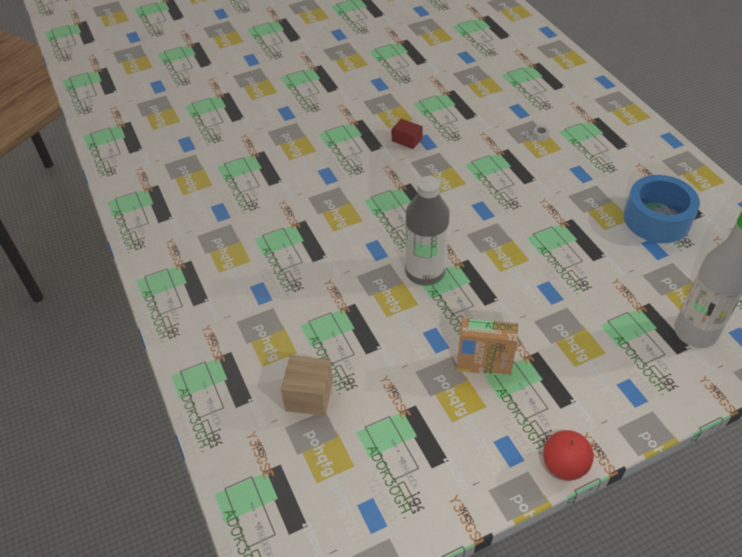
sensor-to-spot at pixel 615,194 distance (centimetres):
126.1
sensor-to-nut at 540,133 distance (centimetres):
136.4
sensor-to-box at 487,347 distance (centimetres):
99.6
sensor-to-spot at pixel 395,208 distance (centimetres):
125.3
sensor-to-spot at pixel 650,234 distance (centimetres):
118.3
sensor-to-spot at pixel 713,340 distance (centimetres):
105.2
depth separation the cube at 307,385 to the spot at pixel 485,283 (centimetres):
17.1
